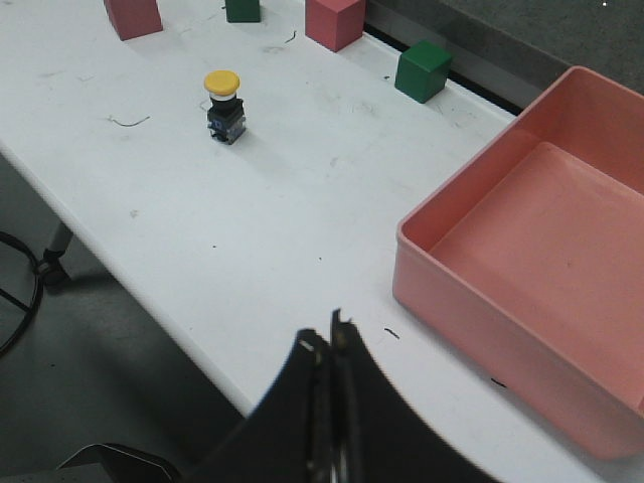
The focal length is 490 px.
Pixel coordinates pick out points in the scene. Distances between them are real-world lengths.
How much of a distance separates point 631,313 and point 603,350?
54mm

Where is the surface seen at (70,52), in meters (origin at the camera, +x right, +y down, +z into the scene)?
(-0.331, -0.236, 0.667)

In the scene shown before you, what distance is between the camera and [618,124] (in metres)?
0.523

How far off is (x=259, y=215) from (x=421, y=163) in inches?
7.86

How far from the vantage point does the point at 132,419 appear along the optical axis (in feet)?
3.694

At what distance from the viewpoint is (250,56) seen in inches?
26.84

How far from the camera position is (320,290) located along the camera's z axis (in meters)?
0.473

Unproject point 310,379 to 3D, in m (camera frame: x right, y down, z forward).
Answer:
(-0.001, 0.026, 0.087)

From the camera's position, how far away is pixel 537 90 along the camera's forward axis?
1.933 feet

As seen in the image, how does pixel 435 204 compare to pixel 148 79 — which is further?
pixel 148 79

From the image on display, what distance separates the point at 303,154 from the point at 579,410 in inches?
14.58

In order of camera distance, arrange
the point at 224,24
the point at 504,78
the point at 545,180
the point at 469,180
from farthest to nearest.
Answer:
1. the point at 224,24
2. the point at 504,78
3. the point at 545,180
4. the point at 469,180

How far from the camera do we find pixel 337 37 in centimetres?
67.9

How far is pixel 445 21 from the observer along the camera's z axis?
24.36 inches

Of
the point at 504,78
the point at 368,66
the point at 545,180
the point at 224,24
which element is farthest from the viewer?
the point at 224,24

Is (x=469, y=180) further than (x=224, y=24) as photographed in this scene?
No

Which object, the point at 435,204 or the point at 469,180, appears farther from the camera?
the point at 469,180

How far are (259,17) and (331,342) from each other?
71.0 centimetres

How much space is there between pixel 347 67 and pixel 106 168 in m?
0.338

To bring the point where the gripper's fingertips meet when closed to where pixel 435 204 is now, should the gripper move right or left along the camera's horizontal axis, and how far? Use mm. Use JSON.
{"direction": "right", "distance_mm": 98}

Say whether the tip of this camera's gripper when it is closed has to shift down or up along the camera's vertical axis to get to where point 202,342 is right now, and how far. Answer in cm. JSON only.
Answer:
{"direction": "down", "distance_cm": 6.7}

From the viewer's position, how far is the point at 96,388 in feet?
3.816

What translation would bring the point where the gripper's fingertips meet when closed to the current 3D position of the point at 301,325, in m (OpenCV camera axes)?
(-0.019, 0.055, 0.333)

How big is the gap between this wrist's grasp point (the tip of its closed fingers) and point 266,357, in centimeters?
32.7

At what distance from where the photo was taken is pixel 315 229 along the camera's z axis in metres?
0.514

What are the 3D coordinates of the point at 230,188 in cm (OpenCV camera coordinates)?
(-9.6, -4.5, 54.1)

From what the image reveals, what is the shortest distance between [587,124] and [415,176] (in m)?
0.193
